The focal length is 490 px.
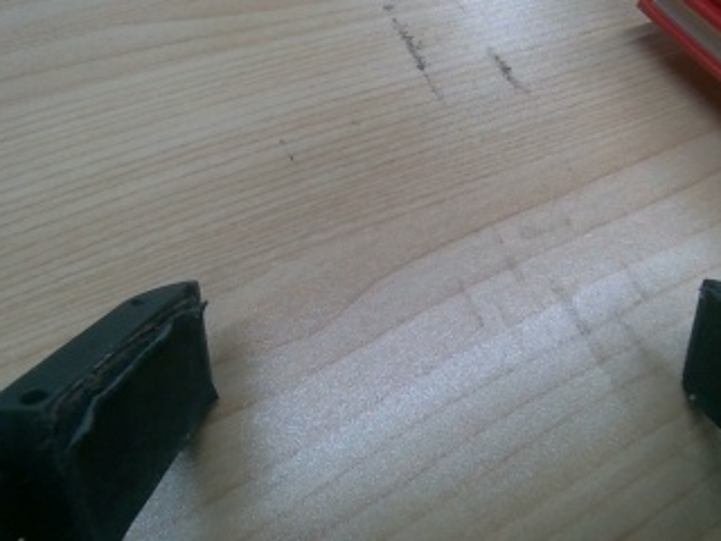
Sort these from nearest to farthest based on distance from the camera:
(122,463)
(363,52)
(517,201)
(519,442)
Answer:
(122,463), (519,442), (517,201), (363,52)

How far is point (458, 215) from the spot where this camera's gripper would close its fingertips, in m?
0.021

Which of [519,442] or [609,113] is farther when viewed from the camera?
[609,113]

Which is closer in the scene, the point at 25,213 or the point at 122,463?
the point at 122,463

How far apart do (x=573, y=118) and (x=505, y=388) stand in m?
0.074

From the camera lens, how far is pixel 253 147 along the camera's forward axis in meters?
0.126

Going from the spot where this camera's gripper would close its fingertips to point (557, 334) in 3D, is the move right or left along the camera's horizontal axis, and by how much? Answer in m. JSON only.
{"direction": "right", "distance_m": 0.023}

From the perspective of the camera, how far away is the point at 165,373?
0.073 meters

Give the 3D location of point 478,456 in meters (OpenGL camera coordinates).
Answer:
(0.022, -0.035, -0.090)

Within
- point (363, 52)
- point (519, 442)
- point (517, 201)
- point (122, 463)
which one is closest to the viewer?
point (122, 463)

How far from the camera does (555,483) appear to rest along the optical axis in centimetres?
8.6

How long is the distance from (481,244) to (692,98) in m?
0.075

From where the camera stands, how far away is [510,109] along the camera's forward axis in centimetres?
12.6

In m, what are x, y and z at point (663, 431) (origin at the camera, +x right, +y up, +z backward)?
(0.058, -0.031, -0.089)

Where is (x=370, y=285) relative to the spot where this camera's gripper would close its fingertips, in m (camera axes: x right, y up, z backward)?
(-0.015, 0.004, 0.006)

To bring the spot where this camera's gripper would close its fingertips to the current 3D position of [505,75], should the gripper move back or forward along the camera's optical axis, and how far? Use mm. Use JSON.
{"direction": "forward", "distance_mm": 19}

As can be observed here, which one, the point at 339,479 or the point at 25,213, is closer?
the point at 339,479

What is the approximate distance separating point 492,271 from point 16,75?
142mm

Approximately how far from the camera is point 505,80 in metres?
0.130

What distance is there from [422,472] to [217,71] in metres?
0.117

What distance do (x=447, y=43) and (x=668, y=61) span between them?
6.2cm

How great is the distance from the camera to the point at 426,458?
0.296ft

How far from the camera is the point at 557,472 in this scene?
8.7cm

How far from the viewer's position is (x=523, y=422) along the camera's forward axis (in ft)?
0.300

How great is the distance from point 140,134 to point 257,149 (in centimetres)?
3.2

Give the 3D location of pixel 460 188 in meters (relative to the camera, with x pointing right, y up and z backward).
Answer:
(0.024, 0.020, -0.116)

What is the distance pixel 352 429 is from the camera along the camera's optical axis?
94 millimetres
